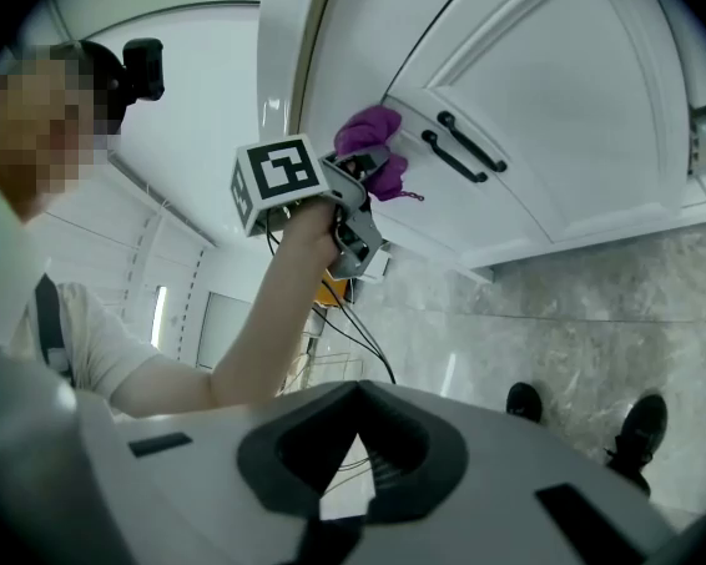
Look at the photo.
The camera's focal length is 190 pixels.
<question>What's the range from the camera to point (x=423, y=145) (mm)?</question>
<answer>about 219 millimeters</answer>
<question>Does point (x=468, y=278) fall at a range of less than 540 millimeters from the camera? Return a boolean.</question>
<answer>false</answer>
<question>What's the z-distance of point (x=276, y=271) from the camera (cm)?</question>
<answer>about 18.5 centimeters</answer>
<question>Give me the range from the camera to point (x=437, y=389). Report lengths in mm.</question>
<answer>about 719 millimeters</answer>
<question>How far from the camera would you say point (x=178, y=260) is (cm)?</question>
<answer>about 278.2 centimeters</answer>
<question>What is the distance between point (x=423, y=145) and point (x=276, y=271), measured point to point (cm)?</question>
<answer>about 25.2 centimeters</answer>
